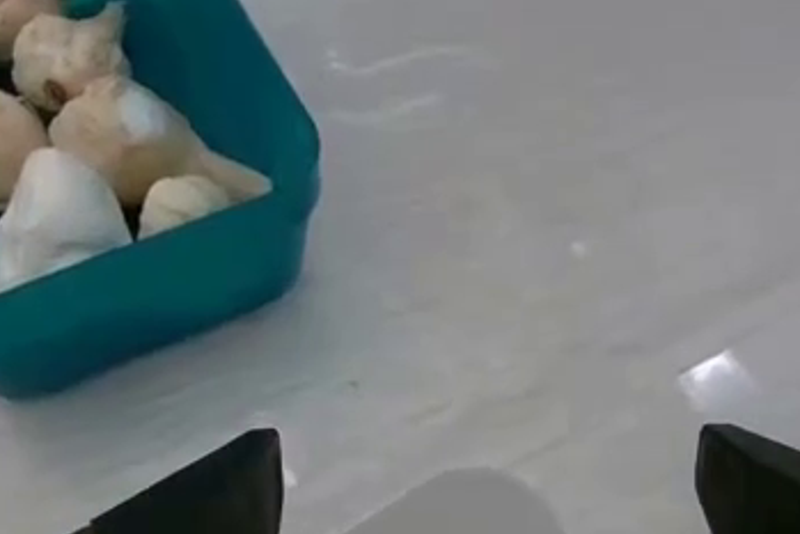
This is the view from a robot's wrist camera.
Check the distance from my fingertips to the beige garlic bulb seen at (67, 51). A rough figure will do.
Looks like 23 centimetres.
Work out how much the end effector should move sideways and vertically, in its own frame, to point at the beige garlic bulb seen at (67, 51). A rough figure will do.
Shift 13 centimetres left and 6 centimetres up.
